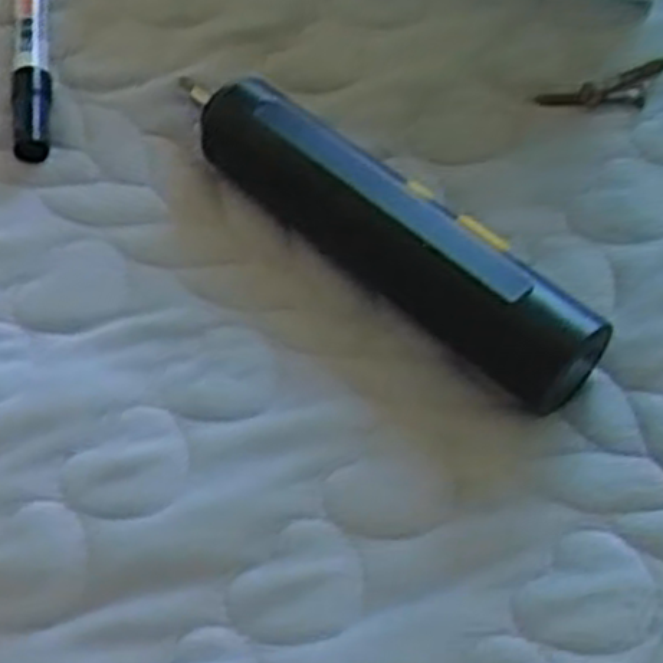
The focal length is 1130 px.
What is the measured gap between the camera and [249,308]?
0.39 metres

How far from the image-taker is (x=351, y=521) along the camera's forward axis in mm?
344

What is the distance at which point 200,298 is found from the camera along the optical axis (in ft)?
1.28

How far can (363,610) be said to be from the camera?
0.33 metres

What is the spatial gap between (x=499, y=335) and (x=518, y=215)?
0.06 metres

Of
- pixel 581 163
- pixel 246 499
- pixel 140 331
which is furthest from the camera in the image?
pixel 581 163

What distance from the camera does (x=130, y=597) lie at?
330 millimetres

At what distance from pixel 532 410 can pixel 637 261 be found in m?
0.07

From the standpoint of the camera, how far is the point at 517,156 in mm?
424

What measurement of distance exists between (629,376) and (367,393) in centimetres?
8.5

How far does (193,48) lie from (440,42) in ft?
0.33

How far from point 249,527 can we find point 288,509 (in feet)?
0.04

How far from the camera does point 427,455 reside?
1.185 feet

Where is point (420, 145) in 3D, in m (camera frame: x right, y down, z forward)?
(0.033, -0.070, 0.431)

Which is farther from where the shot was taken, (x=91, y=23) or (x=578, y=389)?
(x=91, y=23)

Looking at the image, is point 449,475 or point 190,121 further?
point 190,121

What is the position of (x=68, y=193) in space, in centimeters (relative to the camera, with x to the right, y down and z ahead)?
(-9.7, -5.1, 41.5)

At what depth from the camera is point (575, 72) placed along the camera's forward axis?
0.44 m

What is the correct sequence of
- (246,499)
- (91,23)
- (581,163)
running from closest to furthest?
(246,499)
(581,163)
(91,23)

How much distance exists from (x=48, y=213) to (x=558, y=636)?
0.753 feet

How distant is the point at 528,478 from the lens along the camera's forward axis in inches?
13.89

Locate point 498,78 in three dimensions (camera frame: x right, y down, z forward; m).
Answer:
(0.064, -0.098, 0.445)
